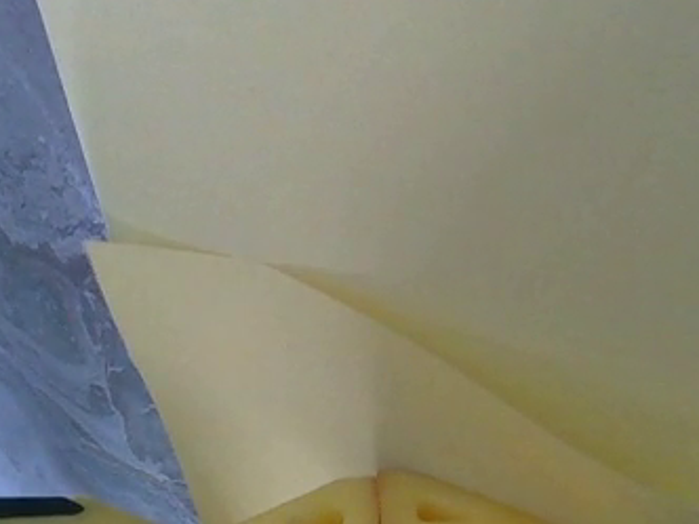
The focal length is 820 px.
Roughly how much farther back than pixel x=537, y=207 is pixel x=100, y=72 (cm)? Return JSON.
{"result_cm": 3.7}
Tell me the distance between the camera and pixel x=22, y=512. In cm, please. Return JSON.
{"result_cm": 14.0}
Can you tell how far pixel x=116, y=476 is from the camera (cm)? Return JSON.
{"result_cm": 15.9}
Which is closest to the camera between pixel x=260, y=102 and pixel x=17, y=251? Return JSON.
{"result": "pixel x=260, y=102"}
Roughly how far is pixel x=116, y=476 from pixel x=537, y=207 in the actual scene (cm)? Return JSON.
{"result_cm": 12.0}
